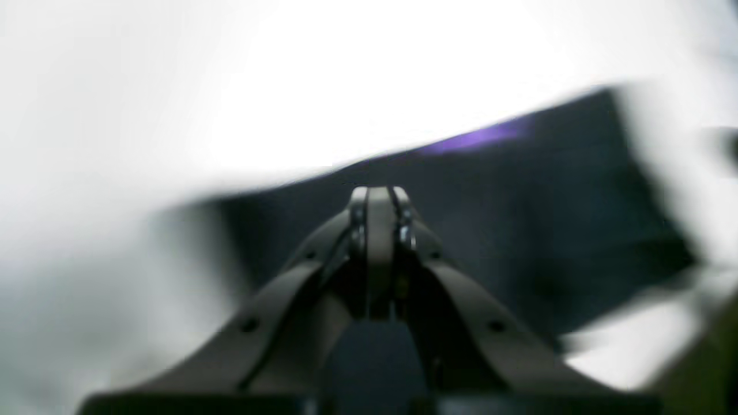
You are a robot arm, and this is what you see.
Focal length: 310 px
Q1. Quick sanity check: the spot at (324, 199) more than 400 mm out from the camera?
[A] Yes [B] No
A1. B

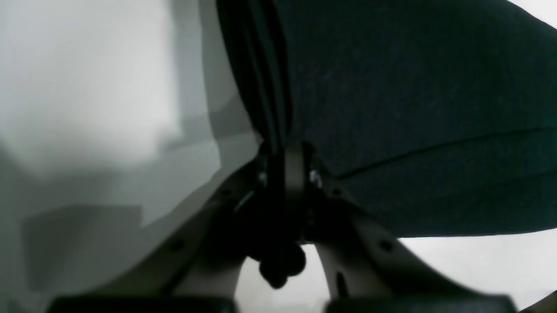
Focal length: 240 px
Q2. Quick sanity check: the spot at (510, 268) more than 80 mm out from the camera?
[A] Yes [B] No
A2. A

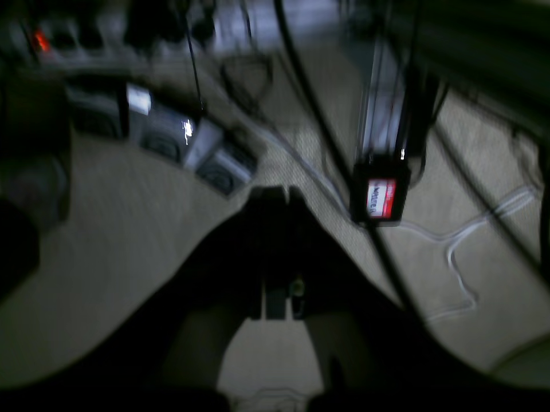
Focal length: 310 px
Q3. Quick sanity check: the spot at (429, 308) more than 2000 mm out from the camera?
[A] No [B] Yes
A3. A

